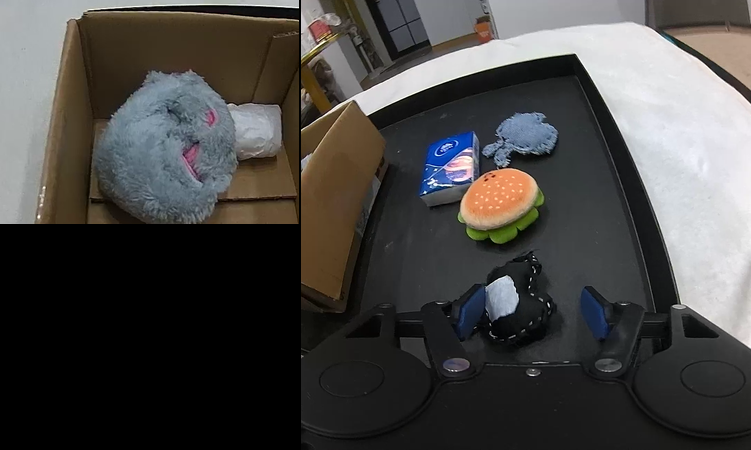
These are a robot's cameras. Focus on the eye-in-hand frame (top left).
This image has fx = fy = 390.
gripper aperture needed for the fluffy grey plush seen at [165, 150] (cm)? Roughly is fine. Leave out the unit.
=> 7
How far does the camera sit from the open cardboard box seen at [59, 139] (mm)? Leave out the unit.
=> 174
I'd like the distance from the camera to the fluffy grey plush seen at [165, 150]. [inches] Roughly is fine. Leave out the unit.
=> 8
